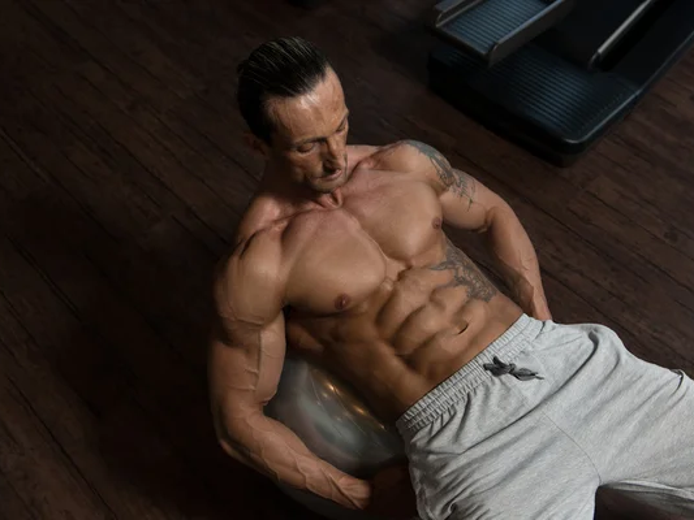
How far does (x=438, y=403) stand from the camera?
103 cm

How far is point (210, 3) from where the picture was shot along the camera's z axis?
2.32m

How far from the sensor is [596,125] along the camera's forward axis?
5.60 feet

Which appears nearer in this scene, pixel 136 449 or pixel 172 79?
pixel 136 449

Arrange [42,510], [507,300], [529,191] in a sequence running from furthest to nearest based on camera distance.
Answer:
[529,191] → [42,510] → [507,300]

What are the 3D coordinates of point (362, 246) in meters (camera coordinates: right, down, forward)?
(0.02, -0.02, 1.01)

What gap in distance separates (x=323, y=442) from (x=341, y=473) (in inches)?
3.4

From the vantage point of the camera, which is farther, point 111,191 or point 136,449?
point 111,191

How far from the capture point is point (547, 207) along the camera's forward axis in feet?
5.66

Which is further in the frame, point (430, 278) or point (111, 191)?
point (111, 191)

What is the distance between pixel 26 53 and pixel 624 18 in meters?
1.70

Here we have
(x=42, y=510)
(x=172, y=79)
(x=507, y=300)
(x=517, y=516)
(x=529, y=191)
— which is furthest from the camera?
(x=172, y=79)

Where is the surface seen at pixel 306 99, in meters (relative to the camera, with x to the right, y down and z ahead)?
(-0.05, -0.19, 0.85)

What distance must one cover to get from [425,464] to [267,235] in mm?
387

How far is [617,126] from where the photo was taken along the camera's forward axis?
6.15 ft

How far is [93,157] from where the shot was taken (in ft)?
6.28

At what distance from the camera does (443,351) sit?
1039mm

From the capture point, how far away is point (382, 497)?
105cm

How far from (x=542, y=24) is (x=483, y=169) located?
37cm

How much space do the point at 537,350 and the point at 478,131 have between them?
958 millimetres

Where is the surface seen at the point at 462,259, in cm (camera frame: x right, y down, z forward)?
(18, 0, 112)

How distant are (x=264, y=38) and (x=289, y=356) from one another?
4.39ft

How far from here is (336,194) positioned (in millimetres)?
1013
